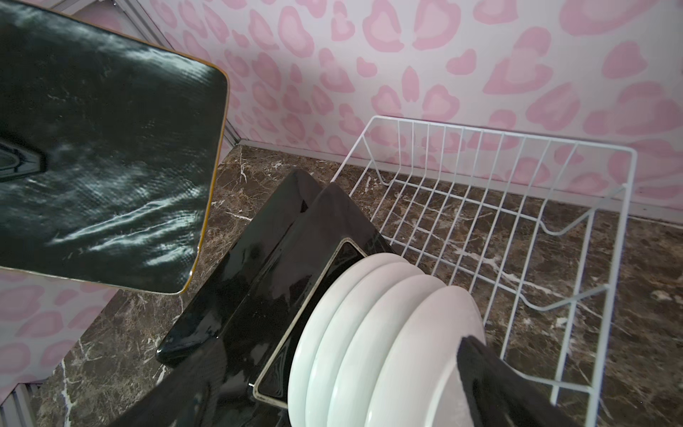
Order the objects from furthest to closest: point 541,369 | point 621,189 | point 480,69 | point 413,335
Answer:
point 621,189 → point 480,69 → point 541,369 → point 413,335

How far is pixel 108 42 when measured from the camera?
7.58 inches

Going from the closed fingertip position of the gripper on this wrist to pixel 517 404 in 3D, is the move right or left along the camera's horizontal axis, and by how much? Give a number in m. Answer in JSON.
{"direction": "right", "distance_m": 0.047}

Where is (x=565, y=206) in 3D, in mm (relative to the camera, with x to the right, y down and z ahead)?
(346, -12, 365)

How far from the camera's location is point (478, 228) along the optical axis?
15.29 inches

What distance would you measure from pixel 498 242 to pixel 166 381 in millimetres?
421

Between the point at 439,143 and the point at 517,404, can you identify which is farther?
the point at 439,143

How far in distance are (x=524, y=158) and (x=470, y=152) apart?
7.8 cm

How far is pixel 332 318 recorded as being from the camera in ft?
0.659

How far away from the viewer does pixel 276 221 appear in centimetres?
24.3

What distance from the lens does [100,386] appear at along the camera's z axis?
45.8cm

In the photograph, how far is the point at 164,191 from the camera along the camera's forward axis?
0.215 m

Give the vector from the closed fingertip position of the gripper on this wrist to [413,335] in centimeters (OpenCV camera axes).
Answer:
(5.7, 3.6, 8.9)

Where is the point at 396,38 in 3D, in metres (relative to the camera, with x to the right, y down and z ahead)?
(0.082, -0.232, 0.336)

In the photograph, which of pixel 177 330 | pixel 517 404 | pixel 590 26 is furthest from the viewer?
pixel 590 26

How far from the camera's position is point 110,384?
0.453m

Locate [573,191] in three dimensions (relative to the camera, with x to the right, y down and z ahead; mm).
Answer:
(379, -34, 385)

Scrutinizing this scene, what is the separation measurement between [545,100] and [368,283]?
324mm

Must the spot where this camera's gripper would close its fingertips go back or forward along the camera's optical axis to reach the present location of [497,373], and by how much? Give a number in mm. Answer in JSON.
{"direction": "back", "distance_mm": 22}

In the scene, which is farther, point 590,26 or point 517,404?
point 590,26

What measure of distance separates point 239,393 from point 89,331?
624 mm

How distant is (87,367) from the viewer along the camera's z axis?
49.2 cm

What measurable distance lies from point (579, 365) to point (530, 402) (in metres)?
0.333

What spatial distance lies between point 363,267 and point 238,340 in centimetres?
11.8

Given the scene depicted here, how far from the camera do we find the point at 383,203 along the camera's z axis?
1.537ft

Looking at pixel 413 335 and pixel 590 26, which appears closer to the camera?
pixel 413 335

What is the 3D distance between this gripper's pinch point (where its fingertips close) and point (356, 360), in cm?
10.3
